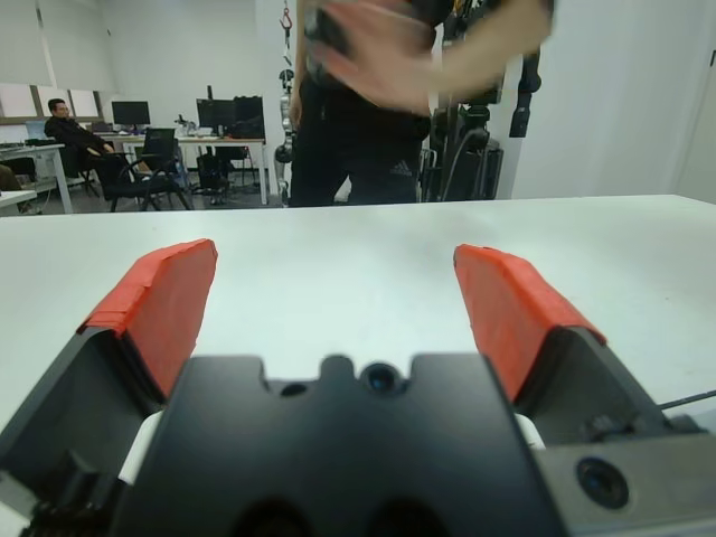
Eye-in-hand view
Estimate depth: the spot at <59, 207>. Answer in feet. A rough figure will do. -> 9
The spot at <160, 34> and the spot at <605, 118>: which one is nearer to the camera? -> spot at <605, 118>
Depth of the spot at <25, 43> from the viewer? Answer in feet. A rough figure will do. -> 10
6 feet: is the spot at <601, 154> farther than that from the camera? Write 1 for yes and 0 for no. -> 1
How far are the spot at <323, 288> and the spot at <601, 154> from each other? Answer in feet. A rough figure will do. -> 11
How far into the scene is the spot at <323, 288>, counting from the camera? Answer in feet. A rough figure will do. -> 1
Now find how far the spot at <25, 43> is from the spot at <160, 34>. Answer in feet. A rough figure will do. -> 5
